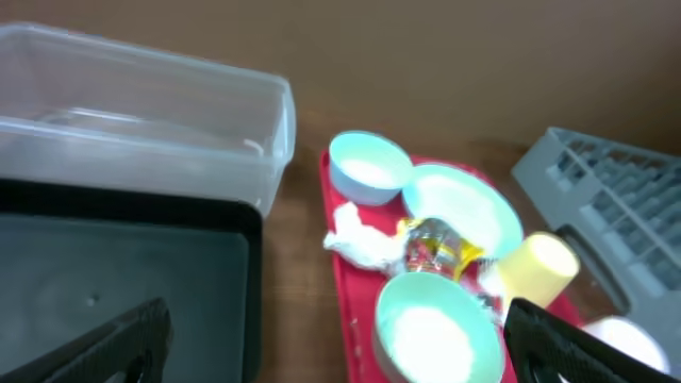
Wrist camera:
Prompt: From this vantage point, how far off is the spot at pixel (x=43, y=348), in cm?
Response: 24 cm.

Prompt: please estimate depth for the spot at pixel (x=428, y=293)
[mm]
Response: 350 mm.

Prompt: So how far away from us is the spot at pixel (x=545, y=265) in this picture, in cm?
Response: 36 cm.

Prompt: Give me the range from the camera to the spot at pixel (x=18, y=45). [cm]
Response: 38 cm.

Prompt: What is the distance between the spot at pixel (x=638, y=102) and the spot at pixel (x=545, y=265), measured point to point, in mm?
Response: 592 mm.

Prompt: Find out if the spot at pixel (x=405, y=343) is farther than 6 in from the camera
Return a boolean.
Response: True

